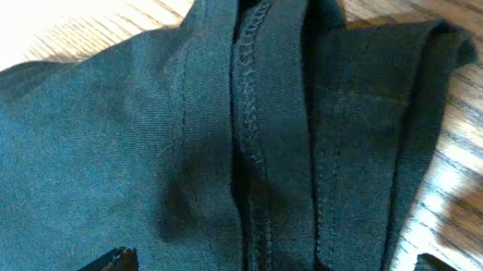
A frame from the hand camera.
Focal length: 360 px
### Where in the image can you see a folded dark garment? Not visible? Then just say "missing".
[196, 154]

